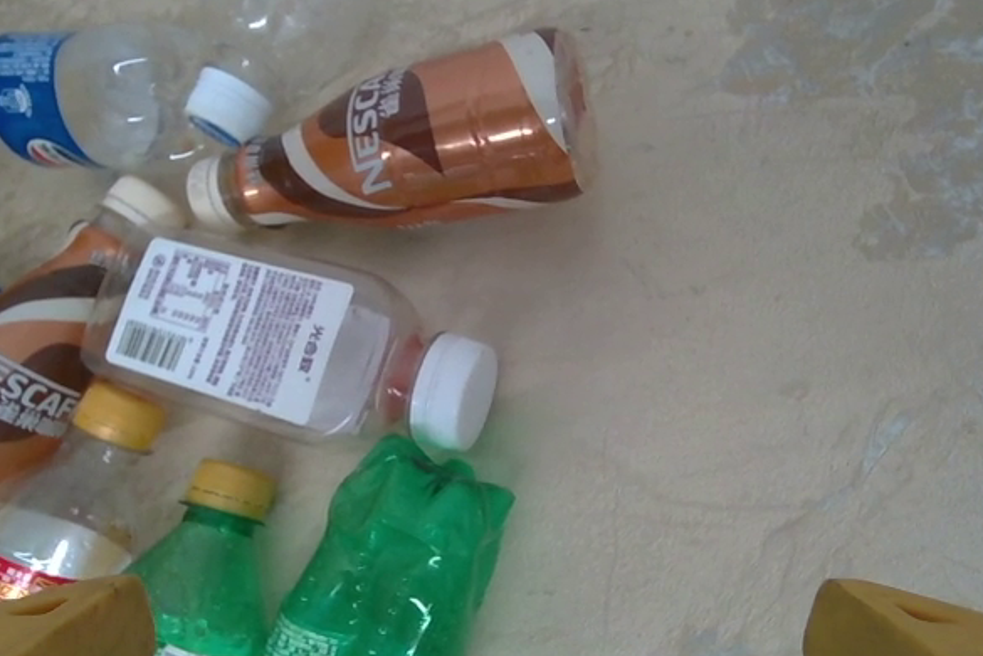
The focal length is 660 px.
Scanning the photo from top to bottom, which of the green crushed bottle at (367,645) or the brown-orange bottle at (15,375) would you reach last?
the green crushed bottle

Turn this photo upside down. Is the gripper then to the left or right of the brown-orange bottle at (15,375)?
left

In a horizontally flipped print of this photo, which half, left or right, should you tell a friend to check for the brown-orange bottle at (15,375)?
right

